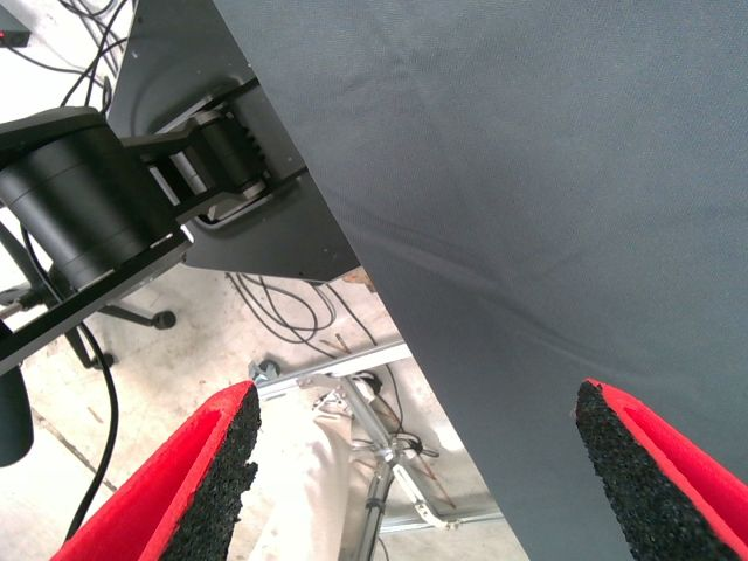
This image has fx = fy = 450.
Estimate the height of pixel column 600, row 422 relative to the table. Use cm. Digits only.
13.9

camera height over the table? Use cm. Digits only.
21.2

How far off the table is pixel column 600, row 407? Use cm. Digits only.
13.8

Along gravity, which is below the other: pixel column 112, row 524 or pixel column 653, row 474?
pixel column 653, row 474

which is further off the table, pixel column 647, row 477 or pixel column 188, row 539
pixel column 188, row 539

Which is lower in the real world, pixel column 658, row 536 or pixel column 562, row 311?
pixel column 562, row 311

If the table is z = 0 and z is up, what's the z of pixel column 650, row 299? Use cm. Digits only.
0.0

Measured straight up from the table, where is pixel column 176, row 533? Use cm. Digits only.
18.2

